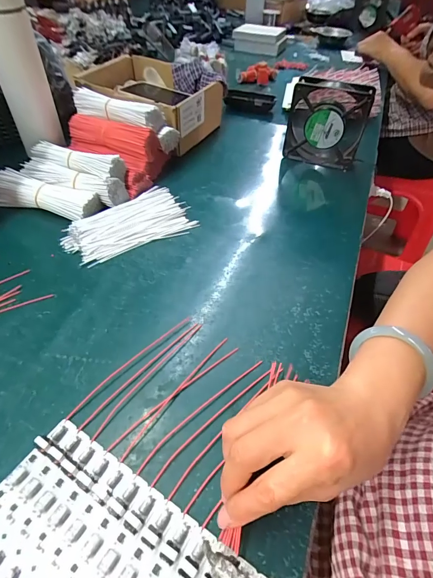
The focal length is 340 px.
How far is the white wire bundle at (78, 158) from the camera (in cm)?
47.9
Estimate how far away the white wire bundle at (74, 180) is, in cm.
47.4
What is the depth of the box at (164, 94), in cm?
61.0
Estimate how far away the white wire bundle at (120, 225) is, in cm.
44.4
